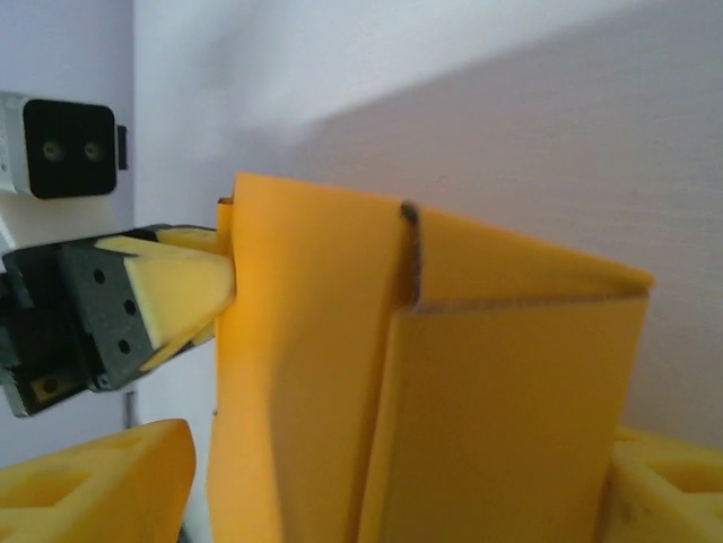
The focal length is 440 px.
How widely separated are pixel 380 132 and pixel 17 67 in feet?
1.809

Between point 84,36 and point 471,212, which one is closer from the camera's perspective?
point 471,212

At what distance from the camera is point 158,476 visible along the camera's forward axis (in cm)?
8.0

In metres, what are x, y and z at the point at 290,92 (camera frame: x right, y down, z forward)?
(-0.034, -0.083, 0.204)

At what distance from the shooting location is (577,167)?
0.321ft

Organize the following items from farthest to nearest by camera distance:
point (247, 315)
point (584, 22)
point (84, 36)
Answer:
point (84, 36)
point (247, 315)
point (584, 22)

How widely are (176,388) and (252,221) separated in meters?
0.318

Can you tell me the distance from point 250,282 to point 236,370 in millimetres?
32

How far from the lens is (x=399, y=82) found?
14.4 cm

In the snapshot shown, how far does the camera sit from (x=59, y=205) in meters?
0.179

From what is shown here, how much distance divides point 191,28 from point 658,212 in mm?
349

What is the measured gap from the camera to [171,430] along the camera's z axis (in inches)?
3.35

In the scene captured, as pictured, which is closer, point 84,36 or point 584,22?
point 584,22

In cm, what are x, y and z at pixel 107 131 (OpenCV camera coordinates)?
(-10.8, -5.8, 18.4)

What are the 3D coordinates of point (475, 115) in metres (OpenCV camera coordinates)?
(0.030, -0.042, 0.121)

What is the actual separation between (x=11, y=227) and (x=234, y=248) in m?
0.099

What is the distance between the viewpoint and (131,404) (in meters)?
0.546

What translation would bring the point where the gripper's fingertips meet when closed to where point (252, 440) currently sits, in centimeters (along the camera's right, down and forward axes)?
(-3.2, 1.1, 2.8)

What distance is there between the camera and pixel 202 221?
31.6 cm

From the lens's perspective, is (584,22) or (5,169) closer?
(584,22)

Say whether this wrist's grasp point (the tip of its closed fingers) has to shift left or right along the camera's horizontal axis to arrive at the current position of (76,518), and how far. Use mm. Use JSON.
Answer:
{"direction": "left", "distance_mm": 40}

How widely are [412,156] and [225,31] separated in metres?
0.200

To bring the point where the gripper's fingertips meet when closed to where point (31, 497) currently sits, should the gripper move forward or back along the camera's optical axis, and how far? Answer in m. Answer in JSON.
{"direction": "back", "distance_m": 0.024}

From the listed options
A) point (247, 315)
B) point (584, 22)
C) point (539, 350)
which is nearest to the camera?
point (539, 350)

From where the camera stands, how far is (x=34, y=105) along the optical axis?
15.7cm

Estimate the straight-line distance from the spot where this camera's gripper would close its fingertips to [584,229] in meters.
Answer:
0.066

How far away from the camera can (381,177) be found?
0.153m
